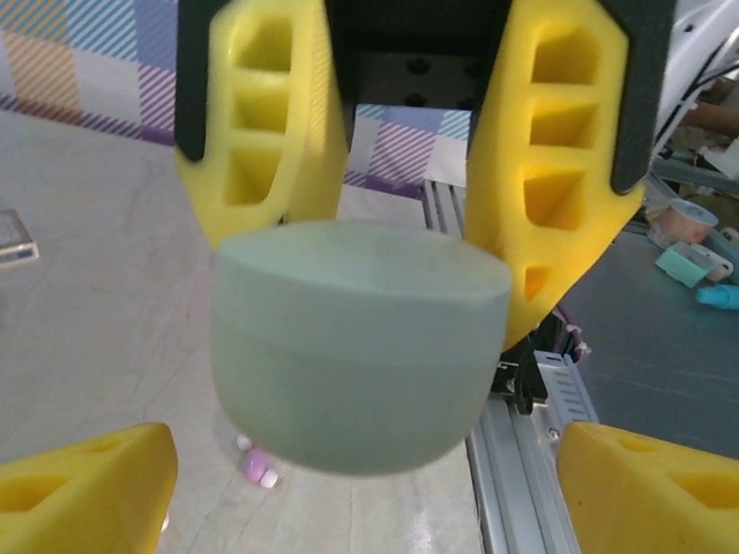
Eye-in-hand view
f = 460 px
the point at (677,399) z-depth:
463 mm.
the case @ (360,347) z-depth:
44 mm.
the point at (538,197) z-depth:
85 mm.
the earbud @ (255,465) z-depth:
302 mm.
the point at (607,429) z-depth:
85 mm.
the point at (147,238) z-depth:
465 mm.
